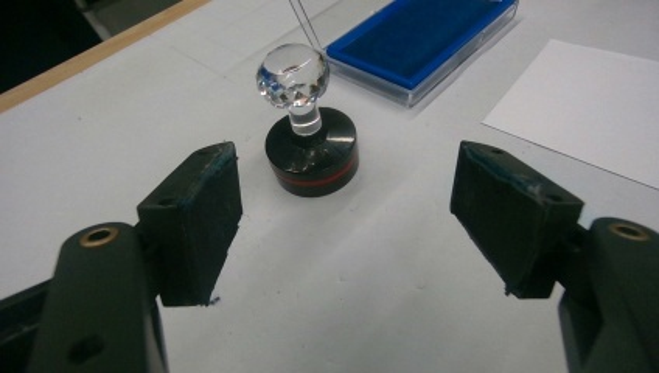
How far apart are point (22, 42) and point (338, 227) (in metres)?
1.68

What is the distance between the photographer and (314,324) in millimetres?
152

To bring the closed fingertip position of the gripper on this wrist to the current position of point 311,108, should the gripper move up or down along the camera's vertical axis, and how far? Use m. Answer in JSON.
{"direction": "up", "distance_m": 0.035}

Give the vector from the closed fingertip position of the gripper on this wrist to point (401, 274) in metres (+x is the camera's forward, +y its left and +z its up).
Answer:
(0.052, -0.029, -0.046)

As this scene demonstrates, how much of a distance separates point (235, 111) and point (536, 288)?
0.761 ft

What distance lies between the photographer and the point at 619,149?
0.18m

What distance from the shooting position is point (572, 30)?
25.1cm

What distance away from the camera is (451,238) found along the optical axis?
0.547 feet

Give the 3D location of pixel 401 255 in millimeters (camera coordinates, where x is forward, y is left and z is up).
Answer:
(166, -35, -34)

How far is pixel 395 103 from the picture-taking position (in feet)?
0.77

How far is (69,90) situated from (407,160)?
1.083 feet

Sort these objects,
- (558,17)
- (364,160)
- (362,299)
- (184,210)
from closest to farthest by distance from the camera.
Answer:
(184,210) → (362,299) → (364,160) → (558,17)

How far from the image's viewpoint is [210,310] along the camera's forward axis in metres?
0.16

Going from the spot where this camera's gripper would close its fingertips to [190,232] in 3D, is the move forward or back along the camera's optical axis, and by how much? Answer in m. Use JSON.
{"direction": "back", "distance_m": 0.034}

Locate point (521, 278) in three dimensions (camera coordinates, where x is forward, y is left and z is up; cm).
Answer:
(7.9, -4.5, -2.2)

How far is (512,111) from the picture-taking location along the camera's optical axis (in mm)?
211

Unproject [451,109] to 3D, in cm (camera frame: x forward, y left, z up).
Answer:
(22.1, -8.0, 5.1)

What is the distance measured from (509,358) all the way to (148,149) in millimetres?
252

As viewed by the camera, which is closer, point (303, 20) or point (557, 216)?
point (557, 216)

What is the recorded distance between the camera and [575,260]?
2.79 inches

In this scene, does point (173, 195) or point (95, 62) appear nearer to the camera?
point (173, 195)

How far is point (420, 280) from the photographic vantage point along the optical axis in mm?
156

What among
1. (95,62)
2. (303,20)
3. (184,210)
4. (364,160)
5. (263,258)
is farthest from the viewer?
(95,62)

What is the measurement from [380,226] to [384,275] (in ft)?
0.09

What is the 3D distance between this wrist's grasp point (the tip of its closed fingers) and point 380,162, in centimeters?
10.0

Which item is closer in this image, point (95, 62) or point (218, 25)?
point (218, 25)

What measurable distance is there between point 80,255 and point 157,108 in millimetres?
248
